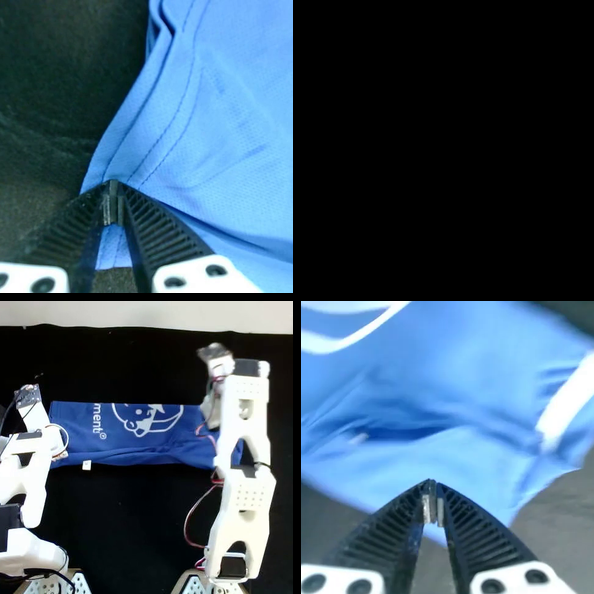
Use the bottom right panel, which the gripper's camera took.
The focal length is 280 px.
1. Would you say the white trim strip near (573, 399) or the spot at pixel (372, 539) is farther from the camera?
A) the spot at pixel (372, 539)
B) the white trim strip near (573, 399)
B
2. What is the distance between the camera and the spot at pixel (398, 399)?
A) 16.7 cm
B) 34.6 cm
A
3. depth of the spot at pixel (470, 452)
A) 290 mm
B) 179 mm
B
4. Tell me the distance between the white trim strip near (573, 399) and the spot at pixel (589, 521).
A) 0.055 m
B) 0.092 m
B
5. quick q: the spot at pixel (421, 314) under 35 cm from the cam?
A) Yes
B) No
A
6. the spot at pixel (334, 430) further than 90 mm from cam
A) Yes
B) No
A
